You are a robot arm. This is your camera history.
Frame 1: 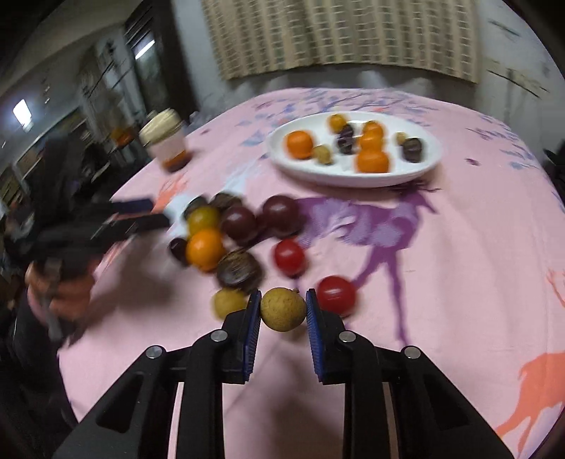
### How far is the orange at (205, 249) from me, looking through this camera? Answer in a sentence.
The depth is 7.3 inches.

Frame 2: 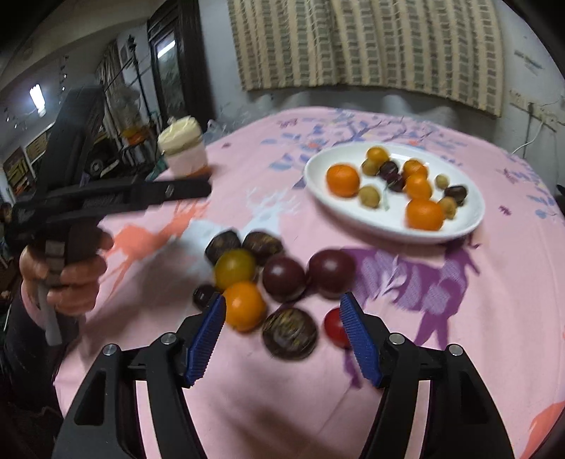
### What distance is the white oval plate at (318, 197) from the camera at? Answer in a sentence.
It's about 8.9 inches away.

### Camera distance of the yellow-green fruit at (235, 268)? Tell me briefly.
Roughly 7.0 inches from the viewpoint.

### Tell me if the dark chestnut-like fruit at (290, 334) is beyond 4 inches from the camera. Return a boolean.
true

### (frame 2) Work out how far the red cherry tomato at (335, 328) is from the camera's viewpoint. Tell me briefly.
Looks like 5.4 inches.

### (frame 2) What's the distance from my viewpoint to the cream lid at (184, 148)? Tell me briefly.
Roughly 12.5 inches.

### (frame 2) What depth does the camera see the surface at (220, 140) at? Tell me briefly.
Somewhere near 21.0 inches.

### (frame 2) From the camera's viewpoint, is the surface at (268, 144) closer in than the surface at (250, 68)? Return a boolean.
true

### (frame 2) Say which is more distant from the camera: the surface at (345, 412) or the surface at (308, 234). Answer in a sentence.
I'd go with the surface at (308, 234).

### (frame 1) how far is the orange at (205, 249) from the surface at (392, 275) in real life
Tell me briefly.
approx 6.4 inches

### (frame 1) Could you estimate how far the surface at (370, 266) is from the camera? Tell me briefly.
Roughly 6.7 inches from the viewpoint.

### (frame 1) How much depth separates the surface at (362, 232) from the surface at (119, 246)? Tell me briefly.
2.9 inches farther.

